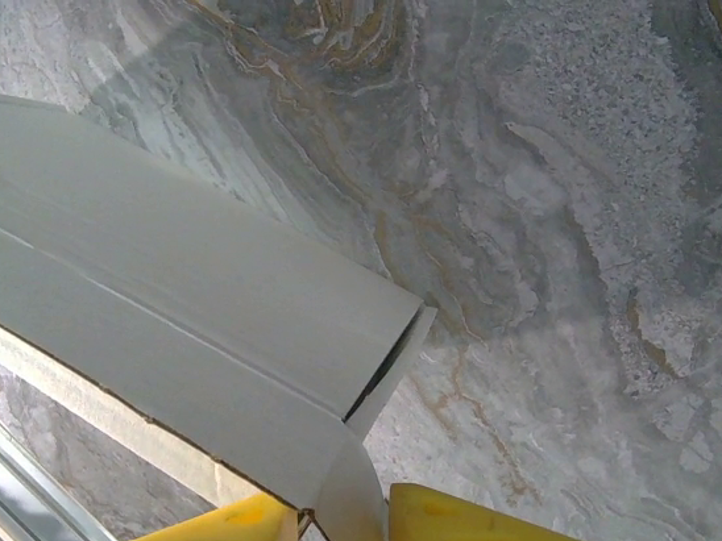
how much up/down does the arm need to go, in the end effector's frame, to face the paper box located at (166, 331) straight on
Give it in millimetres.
Up 23 mm
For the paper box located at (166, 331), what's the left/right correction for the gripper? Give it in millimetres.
Left 37 mm
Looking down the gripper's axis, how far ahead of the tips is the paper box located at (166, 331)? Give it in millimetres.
About 28 mm
